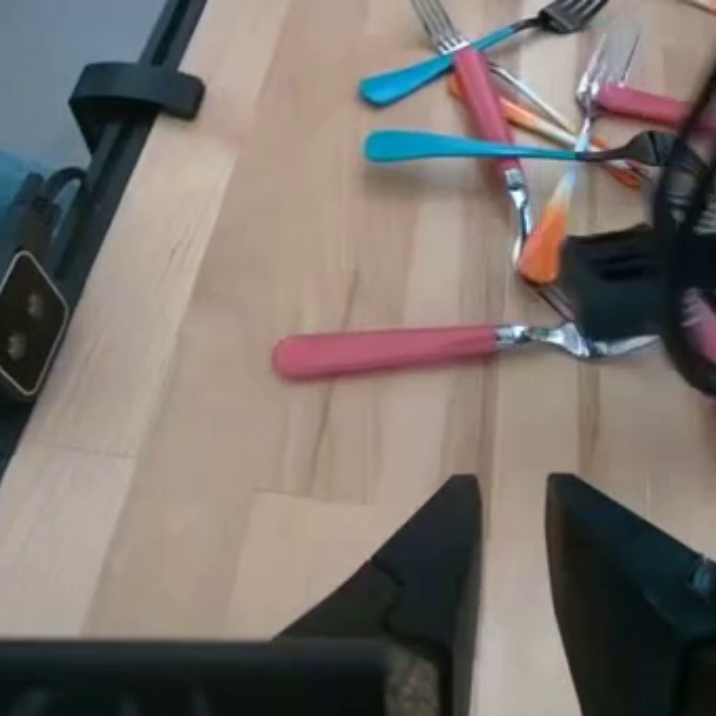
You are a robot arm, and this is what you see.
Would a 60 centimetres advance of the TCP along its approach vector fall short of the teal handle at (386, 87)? nope
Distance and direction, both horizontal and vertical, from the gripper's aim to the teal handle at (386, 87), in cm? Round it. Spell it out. four centimetres to the left, then seven centimetres up
